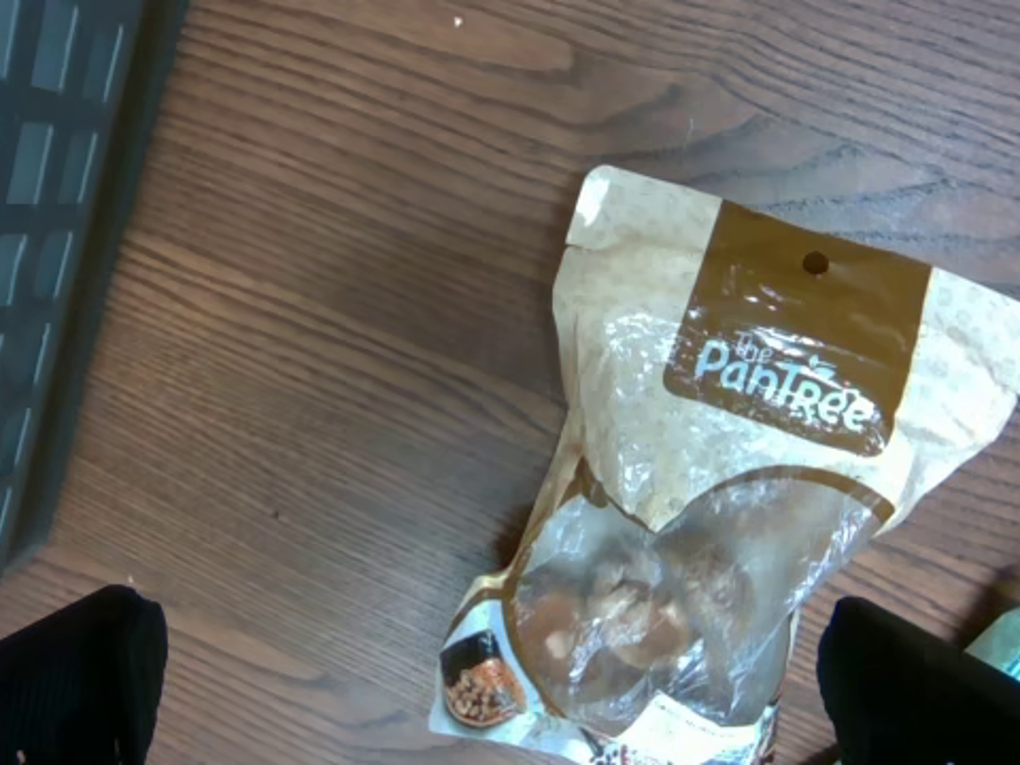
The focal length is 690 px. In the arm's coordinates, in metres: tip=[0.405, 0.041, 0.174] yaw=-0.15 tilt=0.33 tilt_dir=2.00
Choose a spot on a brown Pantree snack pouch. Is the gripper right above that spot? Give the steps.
Brown Pantree snack pouch: pixel (795, 370)
Spot straight below the gripper: (565, 403)
Gap right in the picture ~ 0.072 m
Gap up in the picture ~ 0.017 m
Picture right, in the arm's axes = (cos(yaw), sin(yaw)) = (cos(-0.15), sin(-0.15)) = (0.989, -0.149)
Picture up, in the arm's axes = (-sin(yaw), cos(yaw)) = (0.149, 0.989)
Move = gap right * picture right + gap up * picture up = 0.072 * (0.989, -0.149) + 0.017 * (0.149, 0.989) = (0.074, 0.006) m
New position = tip + move = (0.405, 0.041) + (0.074, 0.006) = (0.479, 0.047) m
Length of the move = sqrt(0.074**2 + 0.006**2) = 0.074 m
Lined up (within 0.02 m)? 0.074 >= 0.02, so no
